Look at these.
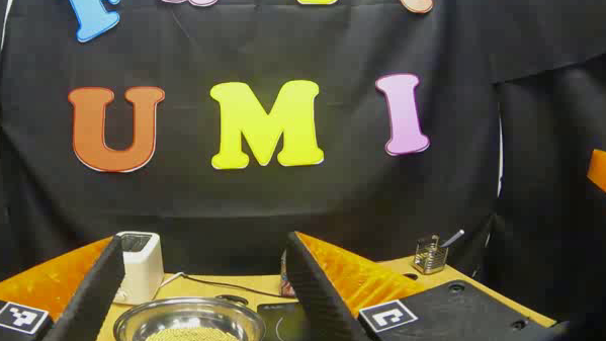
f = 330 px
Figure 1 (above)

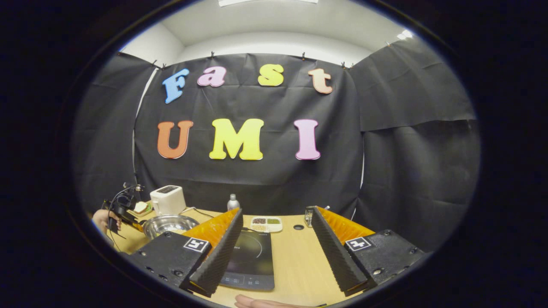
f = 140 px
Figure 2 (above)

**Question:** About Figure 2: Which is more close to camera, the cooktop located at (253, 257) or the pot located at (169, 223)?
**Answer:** the cooktop

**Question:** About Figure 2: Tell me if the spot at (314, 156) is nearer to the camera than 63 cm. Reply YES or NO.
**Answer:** NO

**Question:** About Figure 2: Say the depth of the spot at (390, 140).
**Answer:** 61.6 cm

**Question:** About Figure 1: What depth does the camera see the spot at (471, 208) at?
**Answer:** 102.5 cm

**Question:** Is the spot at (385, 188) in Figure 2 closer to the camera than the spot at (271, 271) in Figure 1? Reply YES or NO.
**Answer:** YES

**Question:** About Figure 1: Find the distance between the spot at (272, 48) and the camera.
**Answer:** 95.9 cm

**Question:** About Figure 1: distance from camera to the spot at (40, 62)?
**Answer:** 74.8 cm

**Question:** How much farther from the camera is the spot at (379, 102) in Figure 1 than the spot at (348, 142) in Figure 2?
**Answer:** 13.8 cm

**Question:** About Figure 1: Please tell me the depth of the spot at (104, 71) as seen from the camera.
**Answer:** 83.2 cm

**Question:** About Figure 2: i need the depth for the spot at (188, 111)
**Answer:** 85.3 cm

